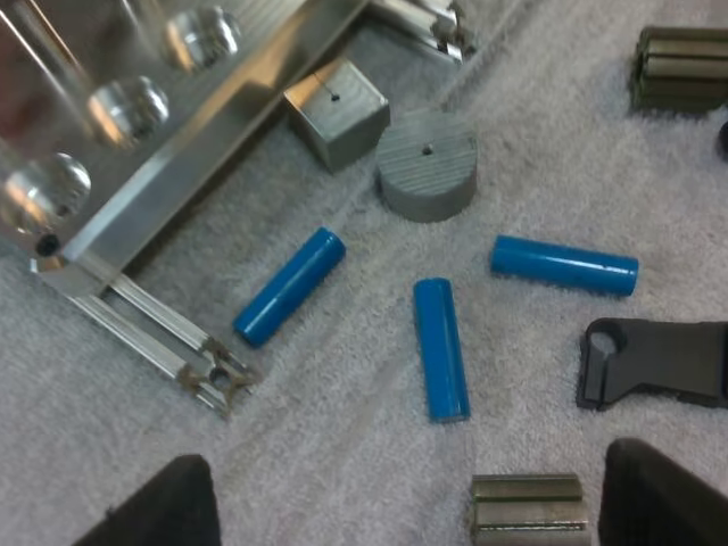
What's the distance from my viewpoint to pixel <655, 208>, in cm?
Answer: 34.3 centimeters
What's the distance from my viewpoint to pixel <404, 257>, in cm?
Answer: 34.5 centimeters
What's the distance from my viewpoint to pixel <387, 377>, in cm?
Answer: 32.0 centimeters
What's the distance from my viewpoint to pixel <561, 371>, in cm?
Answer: 31.4 centimeters
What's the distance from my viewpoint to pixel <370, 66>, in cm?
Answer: 39.7 centimeters
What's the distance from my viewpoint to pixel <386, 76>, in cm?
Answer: 39.3 centimeters
